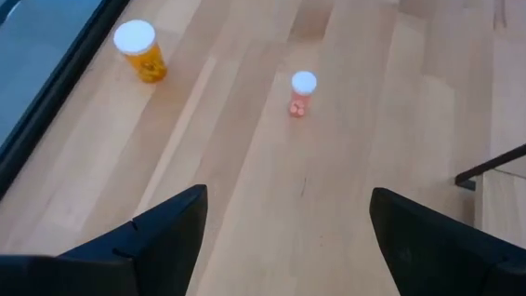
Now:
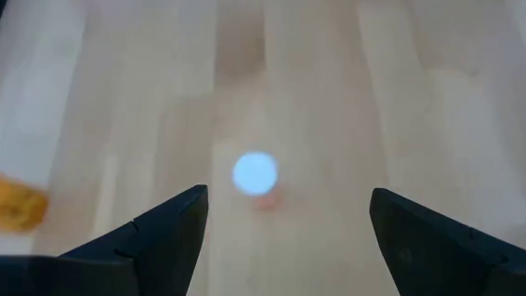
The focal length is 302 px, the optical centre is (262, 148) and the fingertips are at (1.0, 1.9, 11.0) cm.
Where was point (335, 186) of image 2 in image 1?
[341, 119]
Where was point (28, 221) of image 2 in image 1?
[157, 75]
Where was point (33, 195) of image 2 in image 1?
[163, 64]
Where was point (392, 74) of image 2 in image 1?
[401, 70]
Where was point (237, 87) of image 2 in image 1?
[300, 45]
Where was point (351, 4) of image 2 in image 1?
[392, 19]
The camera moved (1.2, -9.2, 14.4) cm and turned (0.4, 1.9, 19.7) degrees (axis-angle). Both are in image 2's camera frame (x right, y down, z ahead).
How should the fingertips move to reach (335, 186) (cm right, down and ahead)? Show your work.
Match in image 1: (341, 119)
Lens distortion: small
Corrected for the turn = (341, 119) rotated by (-0.4, -1.9, -19.7) degrees = (317, 98)
Shift in y = 98 - 186 = -88 px
Pixels from centre = 98 - 148 = -50 px
Depth = (focal length * move down - pixels from centre * move ahead) / shift = (302 * (-9.2) - (-50) * 14.4) / (-88) = (-2778.4 - (-720)) / (-88) = -2058.4 / (-88) = 23.4 cm
Right of the camera = (x - centre x) * depth / focal length = (335 - 262) * 23.4 / 302 = 5.7 cm
Down from the camera = (y - centre y) * depth / focal length = (186 - 148) * 23.4 / 302 = 2.9 cm
From the fingertips = (right, down, depth) - fingertips = (5.7, 2.9, 23.4) - (1.0, 1.9, 11.0) = (4.7, 1.0, 12.4) cm
Between the fingers? no
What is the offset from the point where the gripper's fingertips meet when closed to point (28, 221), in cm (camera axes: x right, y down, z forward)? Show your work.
Match in image 1: (157, 75)
Lens distortion: small
Corrected for the turn = (157, 75) rotated by (-0.4, -1.9, -19.7) degrees = (128, 118)
Shift in y = 118 - 221 = -103 px
Pixels from centre = 118 - 148 = -30 px
Depth = (focal length * move down - pixels from centre * move ahead) / shift = (302 * (-9.2) - (-30) * 14.4) / (-103) = (-2778.4 - (-432)) / (-103) = -2346.4 / (-103) = 22.8 cm
Right of the camera ≈ -18.0 cm
Down from the camera ≈ 5.5 cm
From the fingertips = (right, down, depth) - fingertips = (-18.0, 5.5, 22.8) - (1.0, 1.9, 11.0) = (-19.0, 3.6, 11.8) cm
Between the fingers? no
